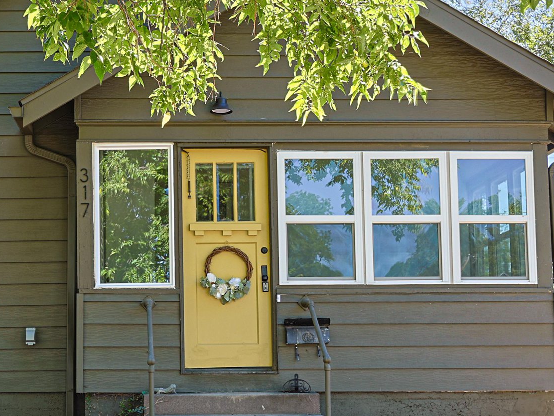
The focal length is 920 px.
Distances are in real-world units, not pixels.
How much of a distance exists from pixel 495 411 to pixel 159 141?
152 inches

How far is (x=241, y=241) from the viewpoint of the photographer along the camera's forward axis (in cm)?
847

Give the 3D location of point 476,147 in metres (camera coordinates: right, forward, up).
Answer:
(1.79, 8.77, 0.54)

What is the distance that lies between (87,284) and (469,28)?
4.04m

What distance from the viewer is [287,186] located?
8.53 metres

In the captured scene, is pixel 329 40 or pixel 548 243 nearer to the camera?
pixel 329 40

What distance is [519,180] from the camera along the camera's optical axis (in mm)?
8843

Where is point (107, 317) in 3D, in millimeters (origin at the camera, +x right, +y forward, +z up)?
(-1494, 8011, -967)

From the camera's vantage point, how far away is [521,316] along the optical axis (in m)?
8.64

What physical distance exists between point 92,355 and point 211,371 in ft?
3.52

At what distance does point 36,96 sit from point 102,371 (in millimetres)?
2480

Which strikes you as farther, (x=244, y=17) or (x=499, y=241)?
(x=499, y=241)

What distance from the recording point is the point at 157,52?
6.33 m

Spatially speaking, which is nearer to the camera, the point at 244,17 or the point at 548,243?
the point at 244,17

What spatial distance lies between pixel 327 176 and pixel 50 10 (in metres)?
4.08

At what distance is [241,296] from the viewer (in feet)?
27.5

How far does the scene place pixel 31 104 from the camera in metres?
7.93

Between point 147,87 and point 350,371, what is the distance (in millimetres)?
3132

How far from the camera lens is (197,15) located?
4.85m

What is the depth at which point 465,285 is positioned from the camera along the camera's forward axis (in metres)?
8.62

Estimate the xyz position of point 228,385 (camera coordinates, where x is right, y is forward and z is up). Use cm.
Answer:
(-43, 815, -158)
